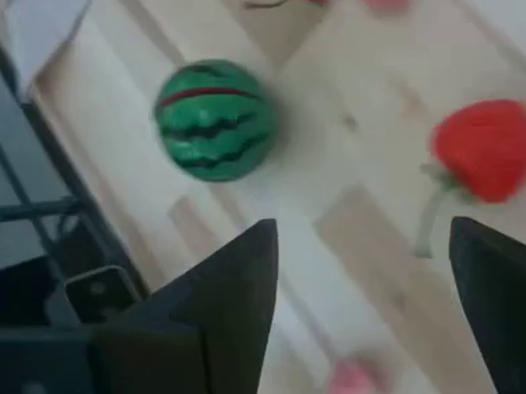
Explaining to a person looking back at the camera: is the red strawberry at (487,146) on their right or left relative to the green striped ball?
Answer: left
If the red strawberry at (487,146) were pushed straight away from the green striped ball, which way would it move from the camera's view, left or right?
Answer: right
